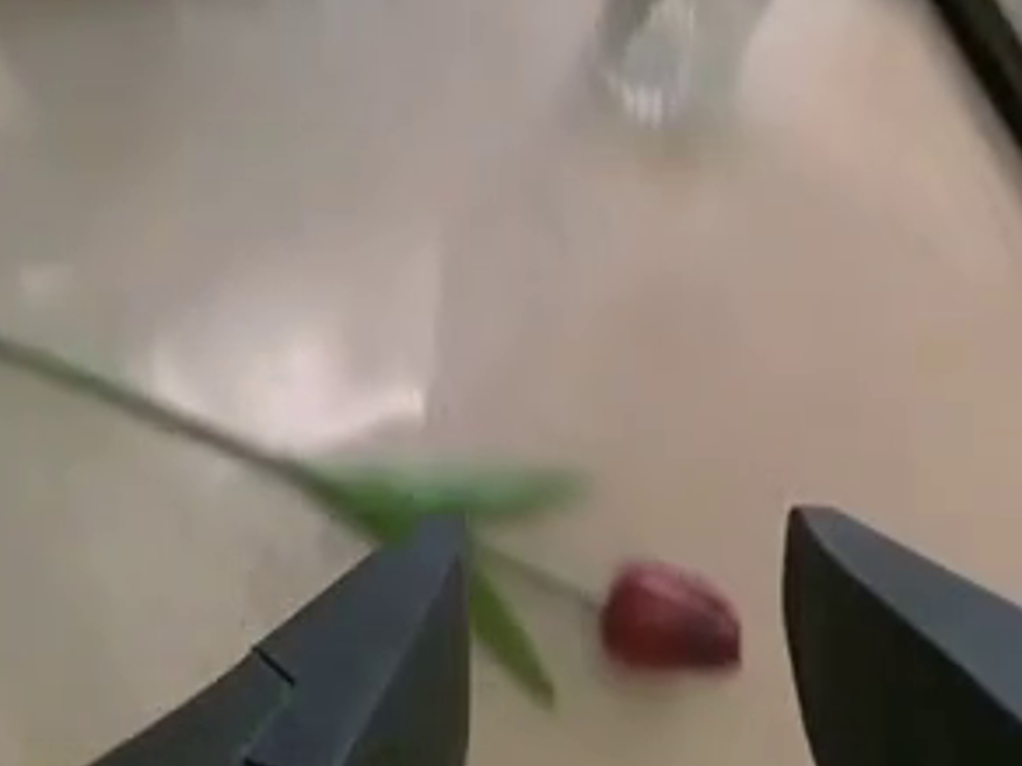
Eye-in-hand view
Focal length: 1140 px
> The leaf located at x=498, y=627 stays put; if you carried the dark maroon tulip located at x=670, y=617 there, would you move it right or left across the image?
left
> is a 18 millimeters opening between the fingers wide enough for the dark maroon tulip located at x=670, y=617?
no
